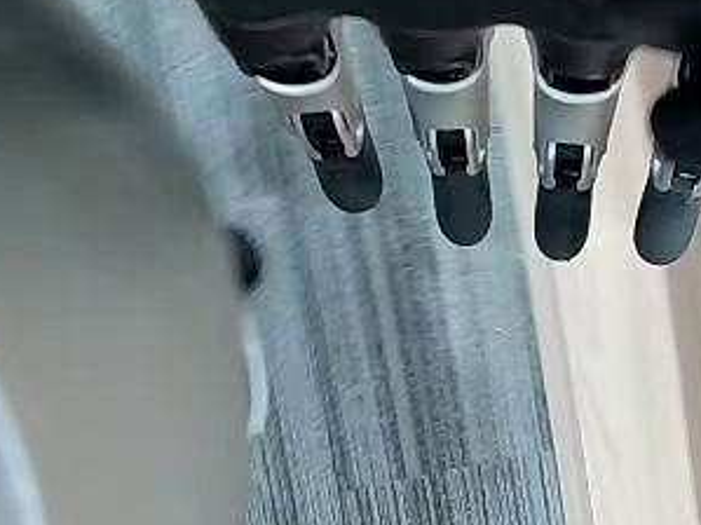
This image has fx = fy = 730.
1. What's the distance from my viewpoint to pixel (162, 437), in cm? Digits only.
9.3
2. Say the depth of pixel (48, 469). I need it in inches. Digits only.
3.0
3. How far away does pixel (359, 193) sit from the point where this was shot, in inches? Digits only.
7.1
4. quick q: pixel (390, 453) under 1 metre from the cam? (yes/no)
Yes.
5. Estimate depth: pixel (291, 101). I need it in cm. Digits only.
14.5
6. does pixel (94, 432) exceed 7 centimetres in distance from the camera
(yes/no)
Yes.
